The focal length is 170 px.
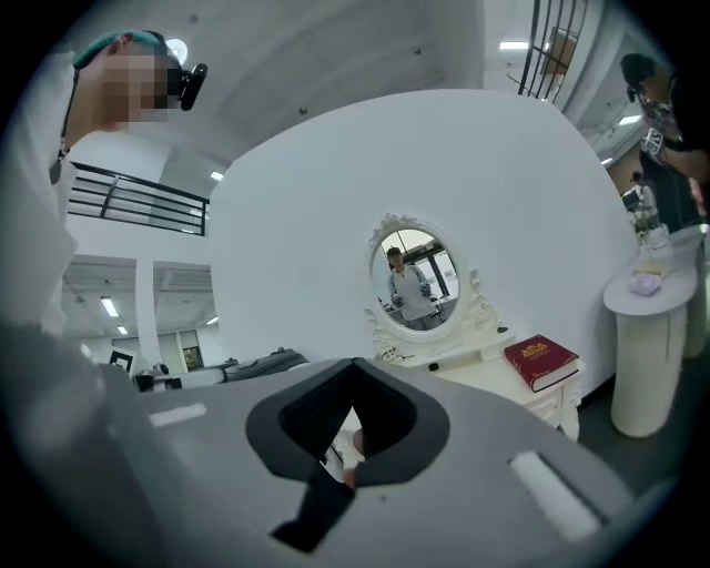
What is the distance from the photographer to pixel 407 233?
867mm

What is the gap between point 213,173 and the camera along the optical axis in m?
2.91

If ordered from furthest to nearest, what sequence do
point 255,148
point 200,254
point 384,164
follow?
point 200,254 → point 255,148 → point 384,164

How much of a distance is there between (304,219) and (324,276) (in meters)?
0.45

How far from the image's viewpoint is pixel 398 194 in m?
0.86

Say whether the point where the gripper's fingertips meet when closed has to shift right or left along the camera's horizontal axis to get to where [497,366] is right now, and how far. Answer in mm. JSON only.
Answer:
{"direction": "right", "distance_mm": 580}

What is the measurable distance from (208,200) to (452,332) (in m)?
3.52

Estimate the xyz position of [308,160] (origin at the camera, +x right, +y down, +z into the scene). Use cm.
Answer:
(-36.4, -93.9, 113.4)

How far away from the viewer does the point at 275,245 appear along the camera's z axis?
1.22 meters

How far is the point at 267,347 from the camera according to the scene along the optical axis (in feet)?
4.02

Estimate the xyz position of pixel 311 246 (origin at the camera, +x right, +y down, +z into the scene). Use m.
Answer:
(-0.291, -0.216, 1.076)

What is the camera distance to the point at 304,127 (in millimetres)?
1204

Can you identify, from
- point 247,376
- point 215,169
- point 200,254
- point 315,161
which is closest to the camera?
point 247,376

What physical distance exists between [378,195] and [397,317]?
2.297 feet

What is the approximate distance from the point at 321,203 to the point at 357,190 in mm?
267

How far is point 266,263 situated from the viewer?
4.112 ft

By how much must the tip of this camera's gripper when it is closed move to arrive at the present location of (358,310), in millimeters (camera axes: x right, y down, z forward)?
(28, 119, 823)

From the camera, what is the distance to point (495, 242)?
66.4 cm

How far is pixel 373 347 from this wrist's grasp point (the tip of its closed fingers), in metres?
0.86

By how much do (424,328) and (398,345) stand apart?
160 mm

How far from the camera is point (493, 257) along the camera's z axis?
2.193ft

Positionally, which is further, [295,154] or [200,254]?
[200,254]

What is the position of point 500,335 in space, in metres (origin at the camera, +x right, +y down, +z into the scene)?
(0.652, 0.252, 0.591)

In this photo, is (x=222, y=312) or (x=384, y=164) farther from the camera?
(x=222, y=312)

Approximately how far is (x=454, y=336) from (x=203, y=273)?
293.6 cm

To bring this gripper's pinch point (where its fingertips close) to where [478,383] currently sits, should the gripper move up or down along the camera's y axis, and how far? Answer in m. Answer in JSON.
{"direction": "down", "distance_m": 0.336}

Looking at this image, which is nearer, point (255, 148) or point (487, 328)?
point (487, 328)
